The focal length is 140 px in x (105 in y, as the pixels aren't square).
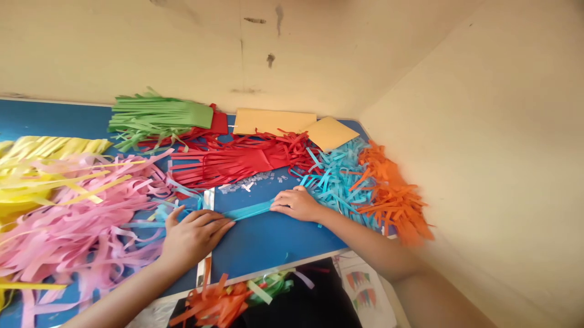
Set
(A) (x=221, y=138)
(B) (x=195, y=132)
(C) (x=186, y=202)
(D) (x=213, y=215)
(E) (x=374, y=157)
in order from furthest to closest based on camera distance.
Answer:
(E) (x=374, y=157), (A) (x=221, y=138), (B) (x=195, y=132), (C) (x=186, y=202), (D) (x=213, y=215)

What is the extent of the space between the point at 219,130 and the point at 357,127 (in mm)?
592

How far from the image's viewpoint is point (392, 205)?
1.359ft

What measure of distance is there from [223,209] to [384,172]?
0.47 m

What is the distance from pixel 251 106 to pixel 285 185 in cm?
38.5

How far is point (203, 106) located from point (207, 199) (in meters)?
0.37

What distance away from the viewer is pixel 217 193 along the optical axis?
350mm

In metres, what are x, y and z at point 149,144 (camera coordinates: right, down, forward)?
(-0.371, -0.066, 0.365)

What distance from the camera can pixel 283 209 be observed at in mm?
331

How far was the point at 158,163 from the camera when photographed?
35.9 cm

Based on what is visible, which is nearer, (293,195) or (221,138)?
(293,195)

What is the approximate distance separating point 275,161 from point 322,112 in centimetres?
36.4

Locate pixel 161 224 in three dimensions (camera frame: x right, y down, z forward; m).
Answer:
(-0.259, 0.156, 0.277)

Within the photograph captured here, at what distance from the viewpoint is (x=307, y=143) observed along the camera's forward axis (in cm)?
49.1

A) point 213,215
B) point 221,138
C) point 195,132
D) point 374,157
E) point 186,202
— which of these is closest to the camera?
point 213,215

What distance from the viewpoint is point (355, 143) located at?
538 mm

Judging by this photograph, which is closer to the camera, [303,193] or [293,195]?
[293,195]

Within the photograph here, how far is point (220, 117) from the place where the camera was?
47.4cm

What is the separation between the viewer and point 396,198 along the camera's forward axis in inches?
16.44

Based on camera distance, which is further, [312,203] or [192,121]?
[192,121]

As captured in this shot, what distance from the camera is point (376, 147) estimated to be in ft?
1.86

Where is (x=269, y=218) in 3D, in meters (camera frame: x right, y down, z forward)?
(-0.061, 0.165, 0.329)

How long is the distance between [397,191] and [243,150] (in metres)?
0.49
